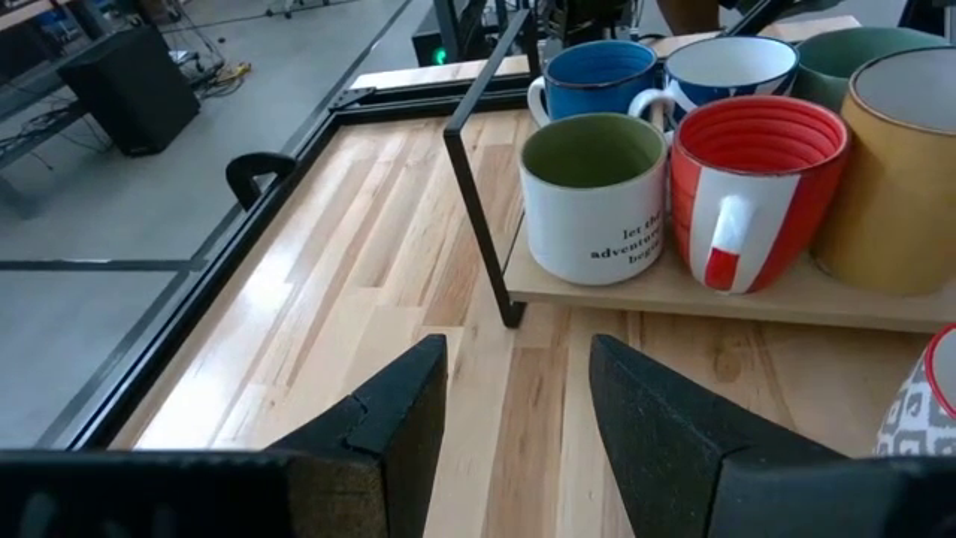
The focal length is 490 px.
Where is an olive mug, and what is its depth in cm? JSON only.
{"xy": [593, 195], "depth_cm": 29.0}
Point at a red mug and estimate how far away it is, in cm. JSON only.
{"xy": [755, 189], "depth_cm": 24.8}
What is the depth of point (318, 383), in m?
0.396
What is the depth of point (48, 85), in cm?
297.4
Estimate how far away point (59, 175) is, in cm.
310.0
